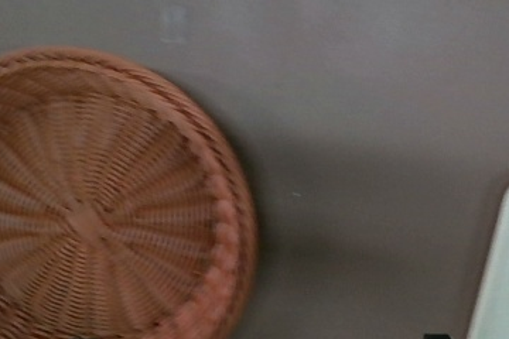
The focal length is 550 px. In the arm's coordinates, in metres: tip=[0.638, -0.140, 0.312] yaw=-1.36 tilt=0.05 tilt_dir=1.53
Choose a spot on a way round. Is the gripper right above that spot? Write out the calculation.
Way round: pixel (75, 222)
Going straight down, the gripper lands at: (300, 149)
Offset right in the image ≈ -0.195 m
Offset up in the image ≈ -0.062 m
Image right, in the arm's axes = (cos(yaw), sin(yaw)) = (cos(-1.36), sin(-1.36)) = (0.209, -0.978)
Image up, in the arm's axes = (-sin(yaw), cos(yaw)) = (0.978, 0.209)
Move = offset right · image right + offset up · image up = -0.195 · (0.209, -0.978) + (-0.062) · (0.978, 0.209) = (-0.101, 0.178) m
Goal = tip + move = (0.638, -0.140) + (-0.101, 0.178) = (0.537, 0.038) m
Distance to move = √((-0.101)² + 0.178²) = 0.205 m
Lined up (within 0.02 m)? 0.205 ≥ 0.02, so no
